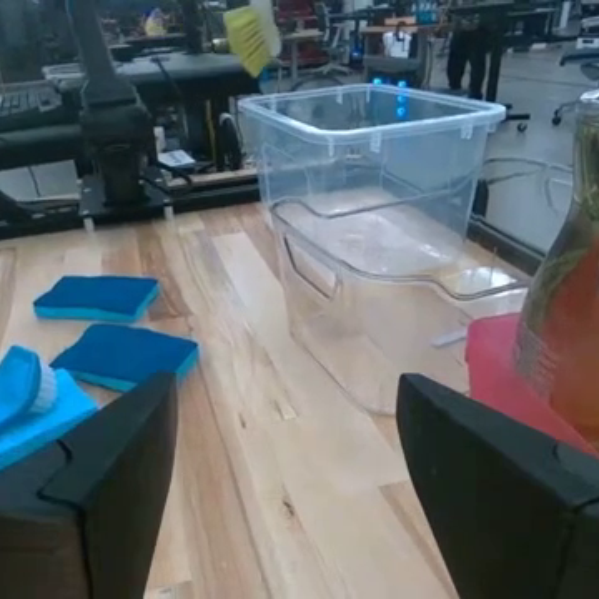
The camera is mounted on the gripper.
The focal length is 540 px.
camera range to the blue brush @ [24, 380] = 36cm.
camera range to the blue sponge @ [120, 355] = 42cm.
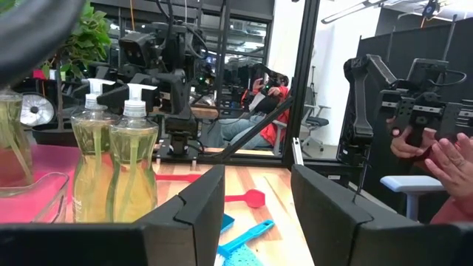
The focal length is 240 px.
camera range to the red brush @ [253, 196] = 52cm.
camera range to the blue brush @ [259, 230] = 43cm.
